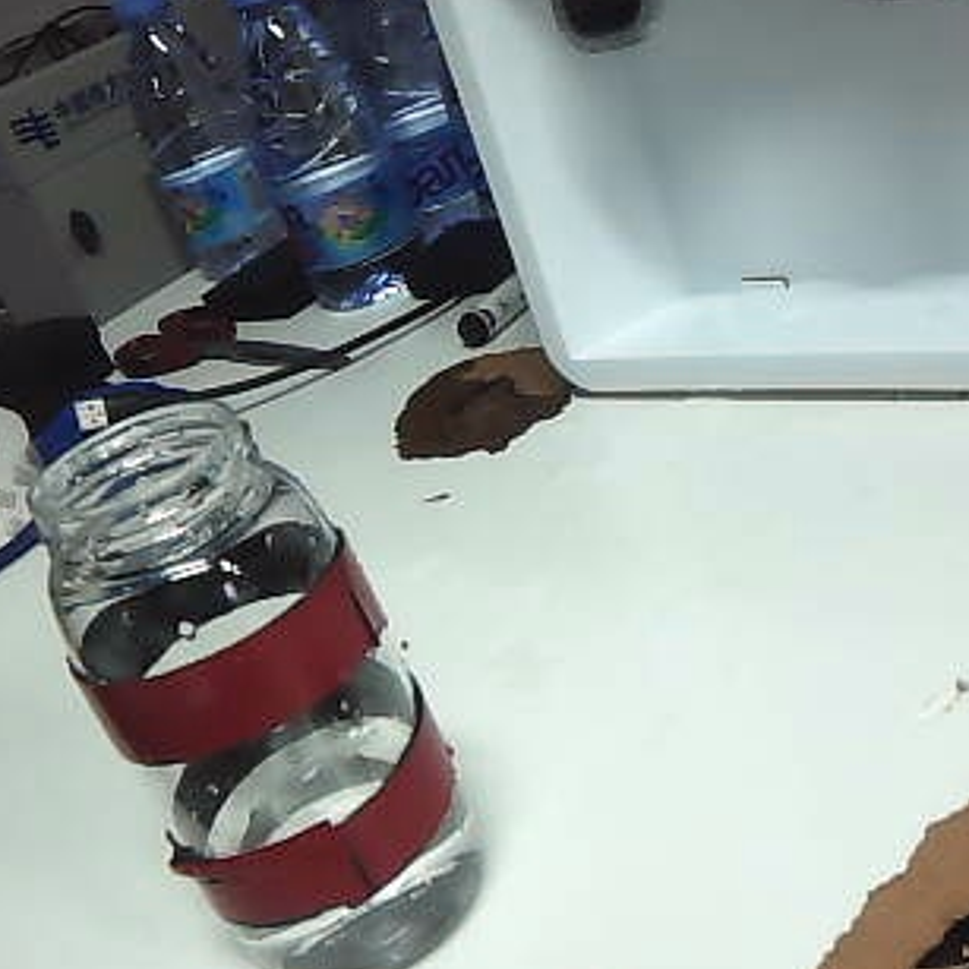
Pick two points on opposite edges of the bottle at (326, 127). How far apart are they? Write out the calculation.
Physical size: about 6.0 cm
Endpoints: (260, 155), (371, 110)
Size in pixels = sqrt((371 - 260)^2 + (155 - 110)^2) = 120 px
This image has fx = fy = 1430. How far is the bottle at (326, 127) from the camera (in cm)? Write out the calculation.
Distance = focal length * physical size / size in pixels = 1430 * 6.0 / 120 = 71.5 cm
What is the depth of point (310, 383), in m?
0.69
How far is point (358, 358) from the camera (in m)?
0.70
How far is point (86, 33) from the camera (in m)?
2.13
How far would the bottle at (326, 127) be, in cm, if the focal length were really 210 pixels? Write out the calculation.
Distance = focal length * physical size / size in pixels = 210 * 6.0 / 120 = 10.5 cm
